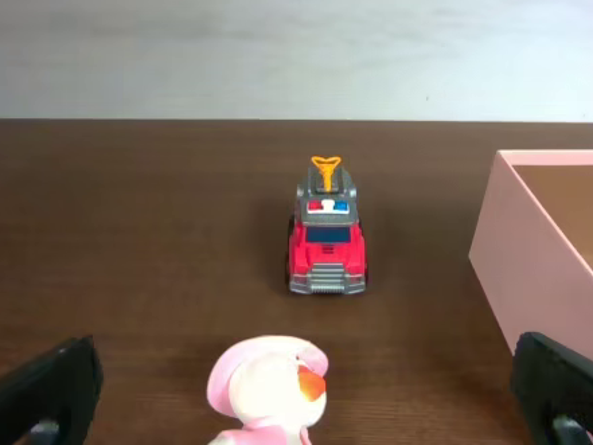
(1) Compared to the pink-and-white duck toy, which way vertically is the red toy fire truck in the image, down or up?
Solution: up
(2) Based on this photo, does the red toy fire truck appear right of the end effector?
Solution: yes
(3) is the pink-and-white duck toy on the left of the claw?
Solution: yes
(4) Would the fingertips overshoot the pink-and-white duck toy if the gripper advanced 7 cm?
Solution: no
